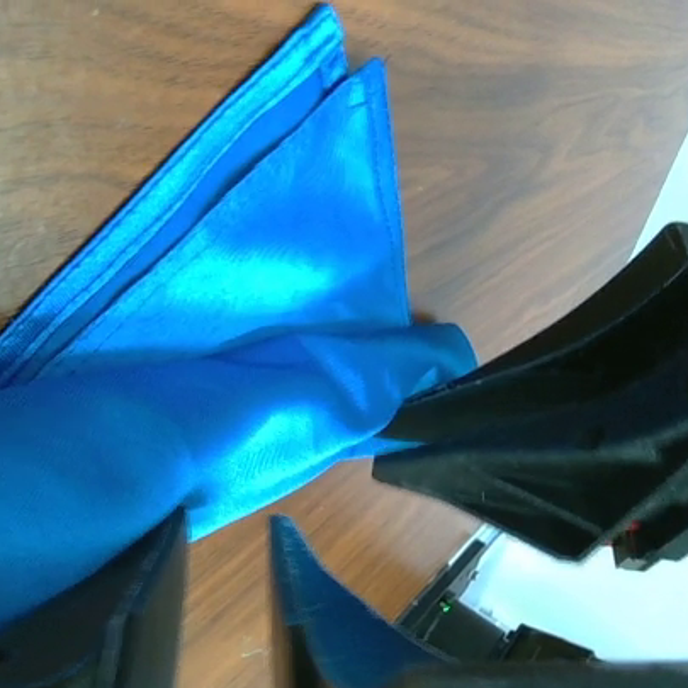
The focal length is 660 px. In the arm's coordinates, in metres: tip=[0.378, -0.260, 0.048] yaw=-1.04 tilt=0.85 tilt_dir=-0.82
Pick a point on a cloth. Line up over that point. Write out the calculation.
Cloth: pixel (223, 349)
Where the gripper would land: (207, 509)
Error right in the image ~ 0.030 m
Error up in the image ~ 0.018 m
Image right, in the arm's axes = (cos(yaw), sin(yaw)) = (cos(-1.04), sin(-1.04)) = (0.506, -0.862)
Image up, in the arm's axes = (-sin(yaw), cos(yaw)) = (0.862, 0.506)
Move = error right * image right + error up * image up = 0.030 * (0.506, -0.862) + 0.018 * (0.862, 0.506) = (0.031, -0.017) m
Goal = tip + move = (0.378, -0.260) + (0.031, -0.017) = (0.409, -0.277) m
Length of the move = sqrt(0.031**2 + (-0.017)**2) = 0.035 m
Lined up before the move (within 0.02 m)? 0.035 >= 0.02, so no
